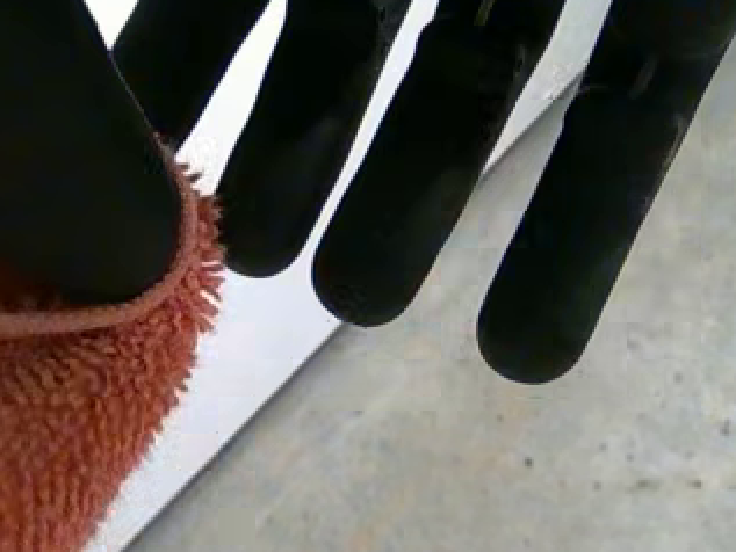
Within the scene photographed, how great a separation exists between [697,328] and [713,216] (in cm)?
16.3

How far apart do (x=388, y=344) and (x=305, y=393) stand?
10.9 cm

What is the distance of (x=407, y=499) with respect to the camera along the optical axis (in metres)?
0.878

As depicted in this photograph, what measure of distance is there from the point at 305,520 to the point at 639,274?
17.08 inches

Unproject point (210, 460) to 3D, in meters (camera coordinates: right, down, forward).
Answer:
(-0.175, 0.205, 0.991)

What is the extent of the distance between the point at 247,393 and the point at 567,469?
1.159 feet

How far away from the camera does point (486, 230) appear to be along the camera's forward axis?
1136 millimetres

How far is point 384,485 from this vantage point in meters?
0.898

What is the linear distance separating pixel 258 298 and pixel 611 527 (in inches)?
16.52

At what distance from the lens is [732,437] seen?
2.715 ft

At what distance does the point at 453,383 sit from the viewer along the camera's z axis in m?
0.971

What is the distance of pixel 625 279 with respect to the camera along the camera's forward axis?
3.290ft

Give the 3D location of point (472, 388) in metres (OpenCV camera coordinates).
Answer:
(0.105, 0.117, 0.958)

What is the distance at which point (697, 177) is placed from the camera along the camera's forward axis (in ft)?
3.564

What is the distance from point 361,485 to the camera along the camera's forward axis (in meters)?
0.907

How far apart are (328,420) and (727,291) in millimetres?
419

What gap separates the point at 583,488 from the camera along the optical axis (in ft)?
2.730

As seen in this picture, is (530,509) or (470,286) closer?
(530,509)

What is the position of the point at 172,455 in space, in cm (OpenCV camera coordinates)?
(-20.9, 19.3, 95.4)
